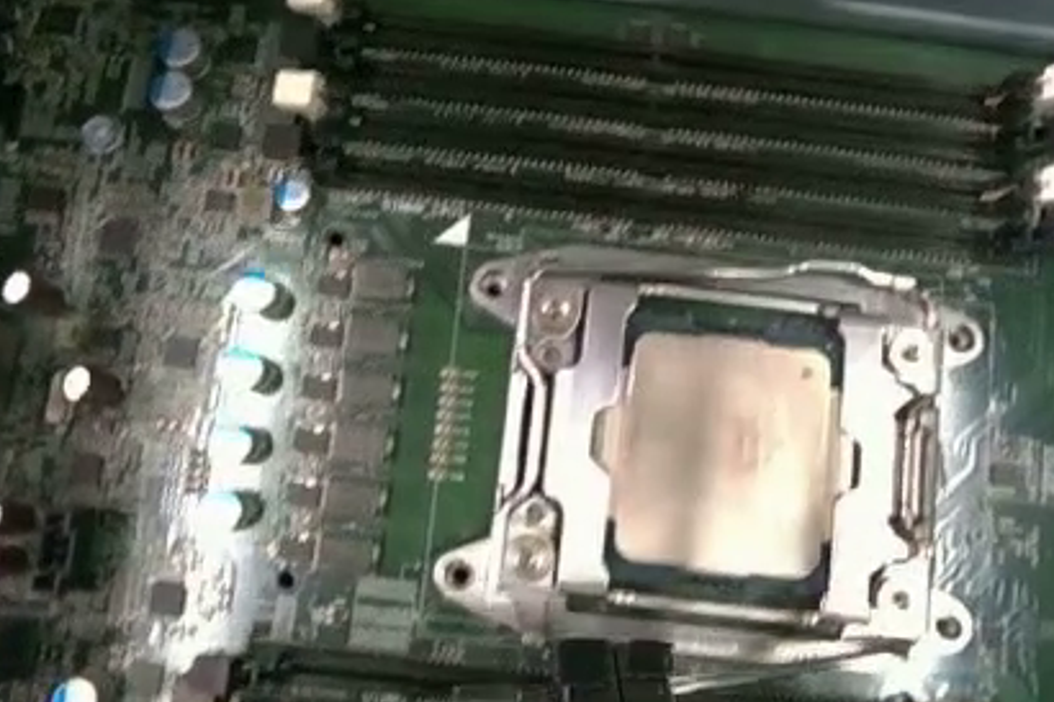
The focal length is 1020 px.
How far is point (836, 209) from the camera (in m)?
0.206
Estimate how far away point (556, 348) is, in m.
0.196
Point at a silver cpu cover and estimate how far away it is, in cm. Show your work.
Position in the image: (721, 456)
Endpoints: (505, 444), (939, 471)
Size in the image = sqrt((939 - 505)**2 + (471 - 444)**2) = 435 px
Actual size ~ 8.3 cm
Depth = focal length * actual size / size in the image = 1020 * 8.3 / 435 = 19.5 cm
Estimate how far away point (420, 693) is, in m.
0.187
